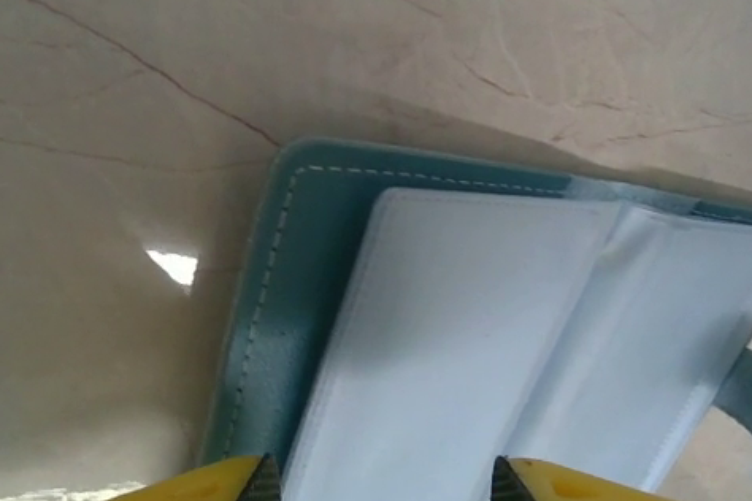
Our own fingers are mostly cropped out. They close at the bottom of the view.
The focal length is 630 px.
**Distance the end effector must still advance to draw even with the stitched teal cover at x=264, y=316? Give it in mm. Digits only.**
7

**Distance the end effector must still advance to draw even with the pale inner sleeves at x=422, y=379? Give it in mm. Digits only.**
20

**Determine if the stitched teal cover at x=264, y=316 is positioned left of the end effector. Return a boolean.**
true

